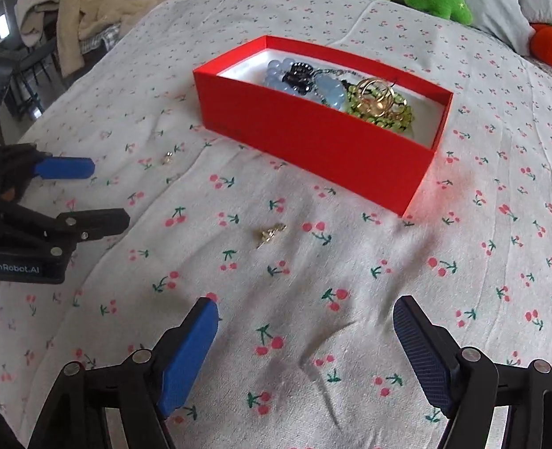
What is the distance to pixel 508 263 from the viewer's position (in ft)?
0.43

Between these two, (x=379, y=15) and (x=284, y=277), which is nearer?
(x=284, y=277)

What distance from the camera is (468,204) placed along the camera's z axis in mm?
158

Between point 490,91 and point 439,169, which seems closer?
point 439,169

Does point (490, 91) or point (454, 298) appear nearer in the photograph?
point (454, 298)

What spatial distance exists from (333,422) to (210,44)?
441mm

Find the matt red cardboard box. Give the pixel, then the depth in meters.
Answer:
(314, 138), 0.161 meters

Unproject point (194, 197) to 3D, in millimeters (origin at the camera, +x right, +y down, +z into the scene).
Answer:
(-56, -18, 180)

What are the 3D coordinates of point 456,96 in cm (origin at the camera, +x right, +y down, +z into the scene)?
(19.0, -14.0, 22.3)

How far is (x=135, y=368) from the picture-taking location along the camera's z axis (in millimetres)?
66

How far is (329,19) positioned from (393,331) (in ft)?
1.45

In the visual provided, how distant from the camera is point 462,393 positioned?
0.05 meters

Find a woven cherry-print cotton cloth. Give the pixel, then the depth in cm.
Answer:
(504,271), 12.7 cm

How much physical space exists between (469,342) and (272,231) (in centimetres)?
13.3

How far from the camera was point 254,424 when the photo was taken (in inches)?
3.83

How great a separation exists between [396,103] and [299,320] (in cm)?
16.1

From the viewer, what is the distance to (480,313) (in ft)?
0.39

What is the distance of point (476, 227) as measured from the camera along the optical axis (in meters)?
0.15

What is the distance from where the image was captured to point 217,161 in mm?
196
